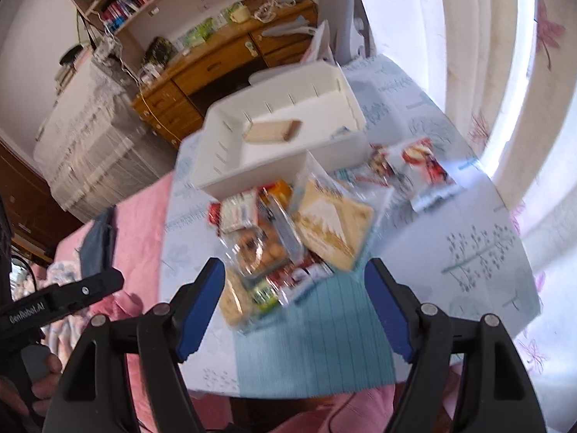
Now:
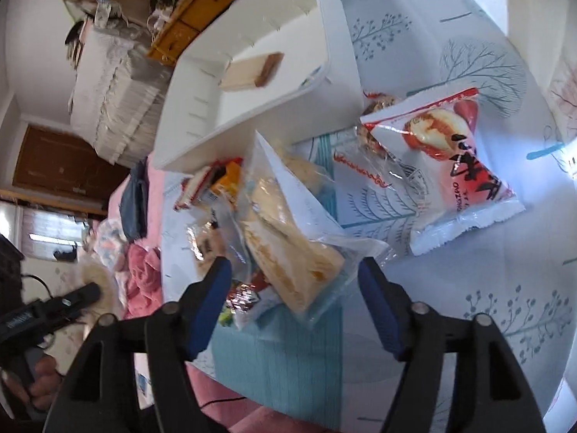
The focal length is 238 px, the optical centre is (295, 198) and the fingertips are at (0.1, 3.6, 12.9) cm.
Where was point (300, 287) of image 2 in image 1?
[350, 242]
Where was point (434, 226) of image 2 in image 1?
[421, 197]
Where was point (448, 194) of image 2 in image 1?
[426, 178]
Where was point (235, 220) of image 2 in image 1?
[287, 215]
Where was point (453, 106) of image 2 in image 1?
[421, 143]
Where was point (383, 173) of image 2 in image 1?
[387, 182]
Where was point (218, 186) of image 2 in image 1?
[269, 197]
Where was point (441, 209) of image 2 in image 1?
[422, 188]
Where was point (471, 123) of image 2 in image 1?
[431, 150]
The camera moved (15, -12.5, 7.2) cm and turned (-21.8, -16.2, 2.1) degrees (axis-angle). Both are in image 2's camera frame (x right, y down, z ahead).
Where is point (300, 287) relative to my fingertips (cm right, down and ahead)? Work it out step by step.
Match in image 1: (350, 242)
Lens distortion: small
With the camera's turn undone = (350, 242) rotated by (21.8, 16.2, -2.1) degrees = (429, 146)
Shift in y = 146 - 287 = -141 px
Pixels from centre = 146 - 198 = -52 px
Depth = (focal length * move down - pixels from centre * move ahead) / shift = (238 * (-12.5) - (-52) * 7.2) / (-141) = (-2975 - (-374.4)) / (-141) = -2600.6 / (-141) = 18.4 cm
Right of the camera ≈ 0.4 cm
Down from the camera ≈ 7.3 cm
Offset = (right, down, depth) - fingertips = (0.4, 7.3, 18.4) - (0.1, 3.6, 12.9) = (0.3, 3.7, 5.5) cm
If I closed now, would that point be between the fingertips? no
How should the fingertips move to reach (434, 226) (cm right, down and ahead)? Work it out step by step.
Match in image 1: (421, 197)
Lens distortion: noticeable, but triangulation still works here
With the camera's turn undone = (421, 197) rotated by (21.8, 16.2, -2.1) degrees = (544, 80)
Shift in y = 80 - 226 = -146 px
Pixels from centre = 80 - 198 = -118 px
Depth = (focal length * move down - pixels from centre * move ahead) / shift = (238 * (-12.5) - (-118) * 7.2) / (-146) = (-2975 - (-849.6)) / (-146) = -2125.4 / (-146) = 14.6 cm
Right of the camera ≈ 9.9 cm
Down from the camera ≈ 2.0 cm
Offset = (right, down, depth) - fingertips = (9.9, 2.0, 14.6) - (0.1, 3.6, 12.9) = (9.8, -1.6, 1.7) cm
If I closed now, would that point be between the fingertips? no
